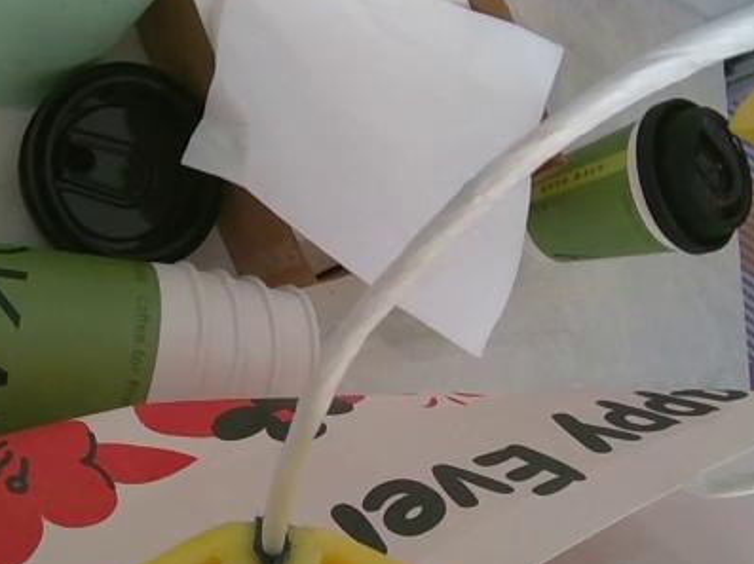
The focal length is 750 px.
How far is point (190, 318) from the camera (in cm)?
27.3
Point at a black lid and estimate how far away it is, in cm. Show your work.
Pixel: (692, 164)
Endpoints: (676, 99), (714, 250)
Size in pixels = √((714 − 676)² + (250 − 99)²) = 156 px
Physical size ≈ 8.5 cm
Distance from the camera = focal length × physical size / size in pixels = 750 × 8.5 / 156 = 40.9 cm
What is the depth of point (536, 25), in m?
0.54
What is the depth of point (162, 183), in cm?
34.2
